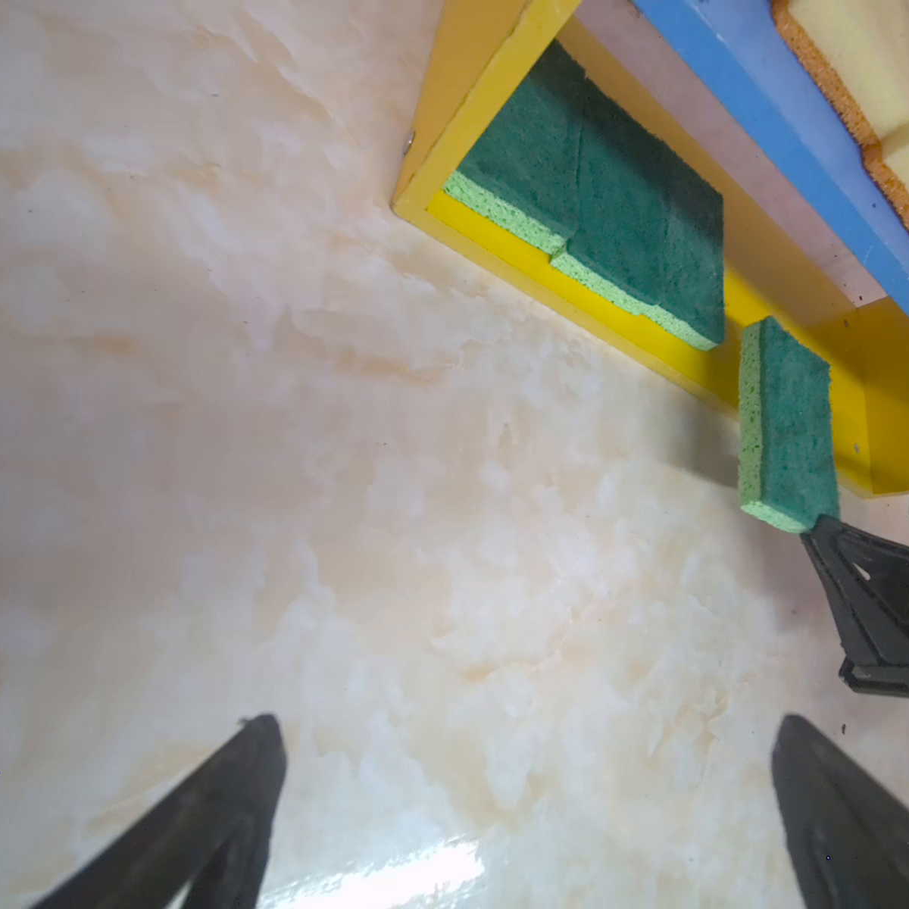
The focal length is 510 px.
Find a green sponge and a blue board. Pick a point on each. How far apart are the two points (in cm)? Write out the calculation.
Green sponge: at (787, 446), depth ≈ 29.7 cm
Blue board: at (726, 39), depth ≈ 16.1 cm
Difference across the image ≈ 14.8 cm
Depth difference = 29.7 - 16.1 = 13.6 cm
Total distance = √(difference across the image² + depth difference²) = √(14.8² + 13.6²) = 20.1 cm
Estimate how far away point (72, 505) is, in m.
0.158
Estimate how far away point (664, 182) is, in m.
0.333
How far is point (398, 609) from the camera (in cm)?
21.2
